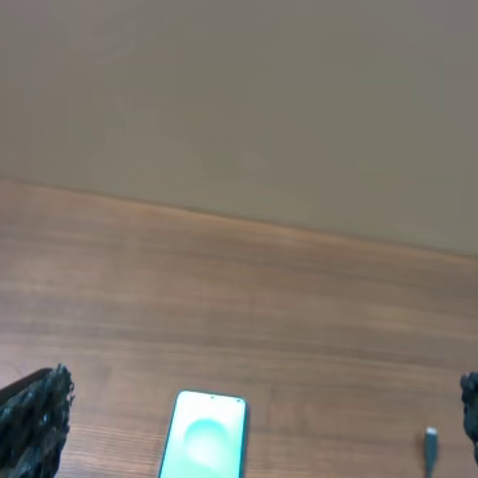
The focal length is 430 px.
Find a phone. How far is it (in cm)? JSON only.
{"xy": [203, 446], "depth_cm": 38.3}
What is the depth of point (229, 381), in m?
0.447
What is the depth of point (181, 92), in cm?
54.5
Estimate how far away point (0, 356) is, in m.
0.417
